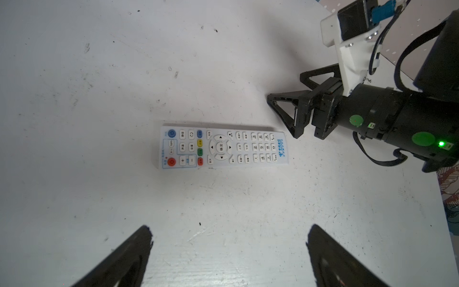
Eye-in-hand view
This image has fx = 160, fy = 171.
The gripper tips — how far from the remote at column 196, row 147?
13.2 cm
